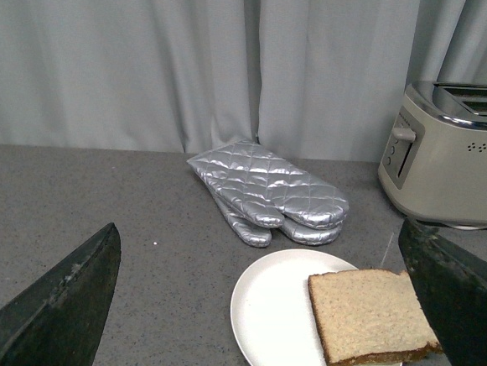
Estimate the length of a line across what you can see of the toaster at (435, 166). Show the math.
Physical size ≈ 22.8 cm
Opposite edges: (435, 83), (435, 222)
Apparent size = 222 - 83 = 139 px
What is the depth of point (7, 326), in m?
0.06
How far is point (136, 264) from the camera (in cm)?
45.3
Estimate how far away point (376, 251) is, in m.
0.49
